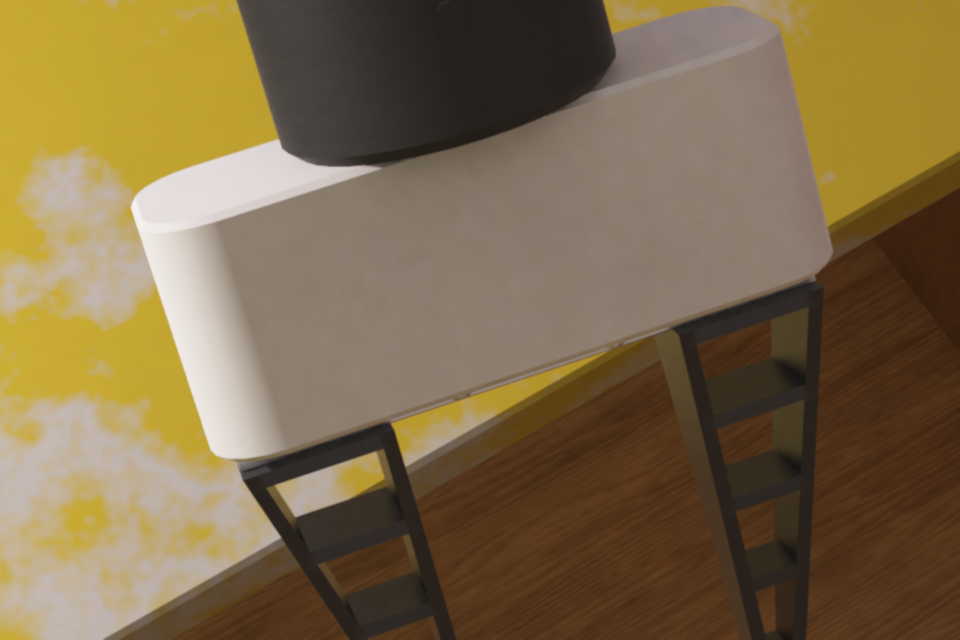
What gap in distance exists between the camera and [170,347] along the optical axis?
0.777 meters

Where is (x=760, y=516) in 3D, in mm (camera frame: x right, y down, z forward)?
(199, 139, 1723)

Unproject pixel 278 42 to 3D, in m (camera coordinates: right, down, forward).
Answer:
(-0.040, -0.055, 0.480)

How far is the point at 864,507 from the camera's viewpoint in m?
1.727

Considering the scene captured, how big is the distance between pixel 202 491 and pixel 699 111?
309 mm

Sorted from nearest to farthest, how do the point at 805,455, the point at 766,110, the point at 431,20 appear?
the point at 431,20, the point at 766,110, the point at 805,455

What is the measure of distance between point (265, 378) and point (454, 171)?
5.6 centimetres

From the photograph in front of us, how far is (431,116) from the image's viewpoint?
0.472m

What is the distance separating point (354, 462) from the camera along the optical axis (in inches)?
29.96

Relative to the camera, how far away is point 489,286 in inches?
19.44

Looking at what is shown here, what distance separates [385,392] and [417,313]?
0.058 feet

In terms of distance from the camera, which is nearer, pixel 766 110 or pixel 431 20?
pixel 431 20

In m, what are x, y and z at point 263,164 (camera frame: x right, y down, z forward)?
(-0.045, -0.032, 0.508)

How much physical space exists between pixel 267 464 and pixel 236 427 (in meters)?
0.020

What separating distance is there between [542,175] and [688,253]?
3.6cm

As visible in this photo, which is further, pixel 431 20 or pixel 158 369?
pixel 158 369

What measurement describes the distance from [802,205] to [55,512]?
0.328 metres

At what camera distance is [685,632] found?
1.687 metres

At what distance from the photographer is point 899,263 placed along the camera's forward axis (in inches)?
70.68

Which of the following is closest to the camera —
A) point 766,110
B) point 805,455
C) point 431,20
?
point 431,20

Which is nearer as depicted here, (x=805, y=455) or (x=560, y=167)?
(x=560, y=167)

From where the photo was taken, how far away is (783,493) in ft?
1.759

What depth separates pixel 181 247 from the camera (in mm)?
481
